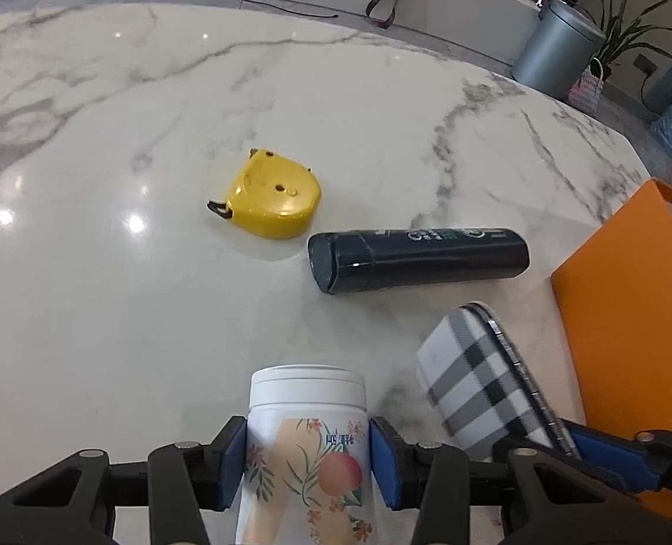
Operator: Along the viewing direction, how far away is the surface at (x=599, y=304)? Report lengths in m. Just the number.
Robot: 0.245
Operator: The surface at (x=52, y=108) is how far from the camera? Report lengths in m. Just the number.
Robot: 0.260
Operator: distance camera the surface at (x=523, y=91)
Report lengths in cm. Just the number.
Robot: 48.2
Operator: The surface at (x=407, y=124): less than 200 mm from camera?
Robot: no
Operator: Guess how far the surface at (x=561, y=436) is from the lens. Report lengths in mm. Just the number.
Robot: 125
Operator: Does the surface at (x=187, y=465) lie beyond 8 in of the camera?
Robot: no
